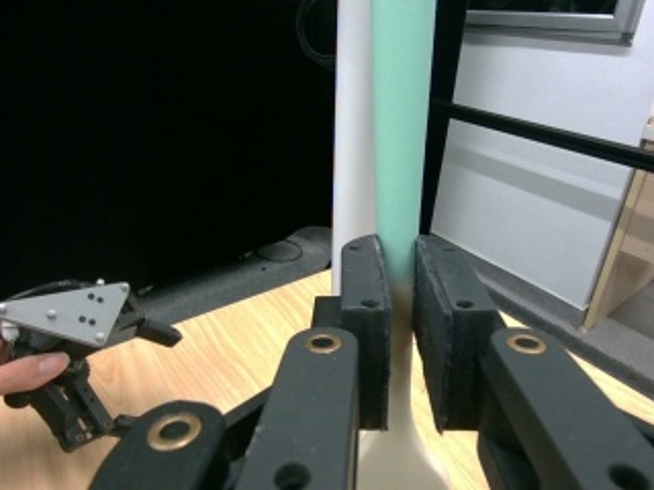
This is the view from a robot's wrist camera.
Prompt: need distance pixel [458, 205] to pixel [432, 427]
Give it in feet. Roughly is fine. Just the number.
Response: 5

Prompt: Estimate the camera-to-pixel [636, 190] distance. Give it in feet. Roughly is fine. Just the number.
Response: 4

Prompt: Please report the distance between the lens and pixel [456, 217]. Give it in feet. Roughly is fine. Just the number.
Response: 6

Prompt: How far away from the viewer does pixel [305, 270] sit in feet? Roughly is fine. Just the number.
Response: 6

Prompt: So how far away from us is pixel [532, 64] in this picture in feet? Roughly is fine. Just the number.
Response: 4

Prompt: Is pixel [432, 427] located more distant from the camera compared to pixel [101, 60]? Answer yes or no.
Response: No

